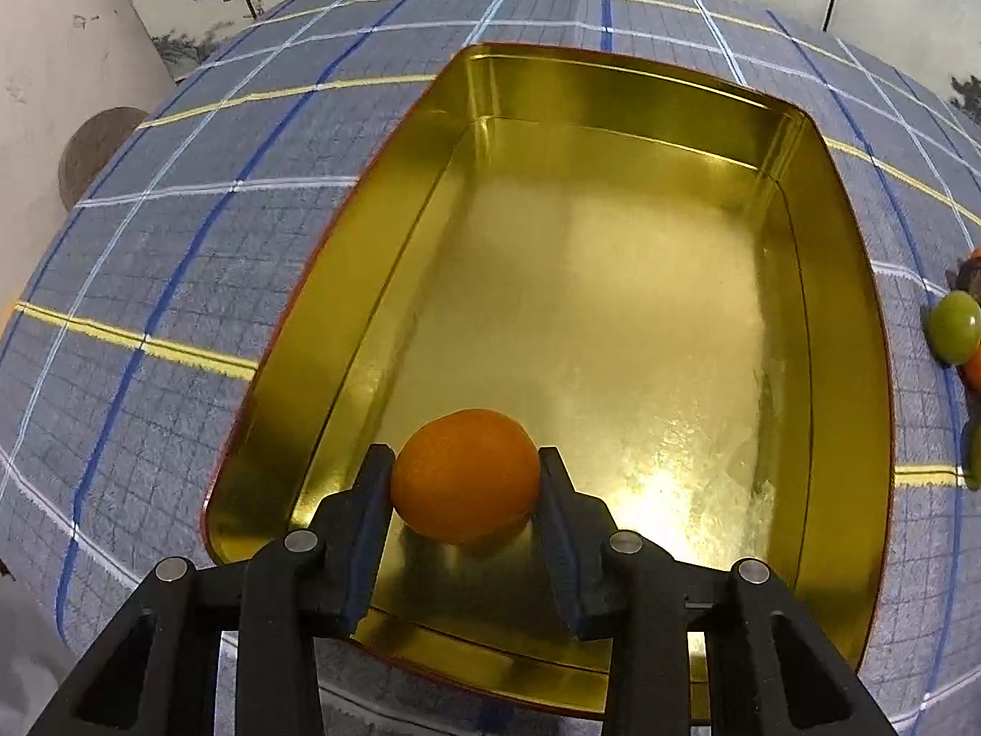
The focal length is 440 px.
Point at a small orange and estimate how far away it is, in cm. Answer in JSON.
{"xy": [465, 477], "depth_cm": 9.9}
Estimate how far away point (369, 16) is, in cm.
34.5
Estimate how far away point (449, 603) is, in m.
0.118
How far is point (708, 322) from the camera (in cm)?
15.1
